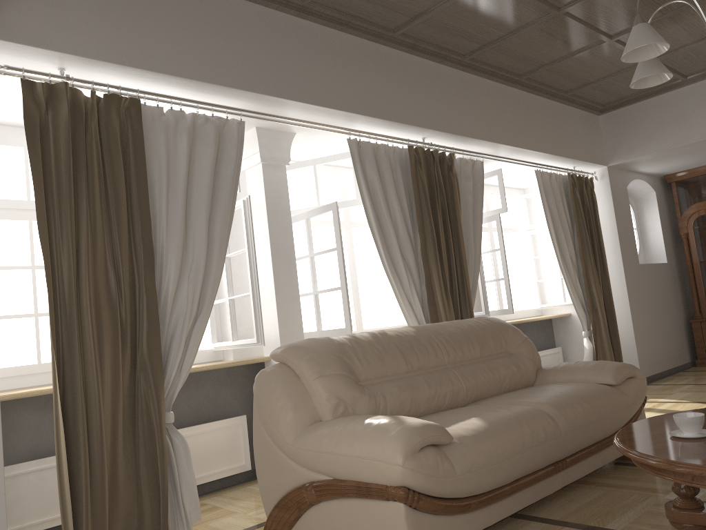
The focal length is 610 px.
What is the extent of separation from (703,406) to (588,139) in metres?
2.85

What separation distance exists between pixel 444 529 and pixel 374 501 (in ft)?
0.92

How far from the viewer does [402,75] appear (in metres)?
4.38

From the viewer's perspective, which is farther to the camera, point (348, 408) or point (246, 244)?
point (246, 244)

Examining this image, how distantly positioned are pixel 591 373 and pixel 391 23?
2556 millimetres

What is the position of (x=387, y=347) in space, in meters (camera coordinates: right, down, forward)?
(0.18, 0.42, 3.10)

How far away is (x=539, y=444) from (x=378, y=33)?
2848 mm

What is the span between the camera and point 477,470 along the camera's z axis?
7.74 feet

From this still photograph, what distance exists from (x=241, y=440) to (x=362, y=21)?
283cm

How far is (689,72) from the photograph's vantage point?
18.6 ft

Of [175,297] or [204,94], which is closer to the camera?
[175,297]

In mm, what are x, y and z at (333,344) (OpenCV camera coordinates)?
(-95, 381, 2951)

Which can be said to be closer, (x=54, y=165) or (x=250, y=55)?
(x=54, y=165)

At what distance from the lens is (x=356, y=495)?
2.28 meters

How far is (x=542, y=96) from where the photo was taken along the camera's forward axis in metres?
5.74

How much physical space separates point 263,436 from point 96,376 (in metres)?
0.78

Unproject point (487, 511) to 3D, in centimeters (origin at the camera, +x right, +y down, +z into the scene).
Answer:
(54, 98, 244)

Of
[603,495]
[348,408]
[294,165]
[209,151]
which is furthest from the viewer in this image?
[294,165]

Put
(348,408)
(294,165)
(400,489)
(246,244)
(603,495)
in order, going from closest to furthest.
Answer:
1. (400,489)
2. (348,408)
3. (603,495)
4. (246,244)
5. (294,165)

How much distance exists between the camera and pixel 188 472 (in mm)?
3022

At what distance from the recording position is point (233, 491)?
12.6 feet

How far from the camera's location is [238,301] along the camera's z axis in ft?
13.9

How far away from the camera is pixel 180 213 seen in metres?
3.20
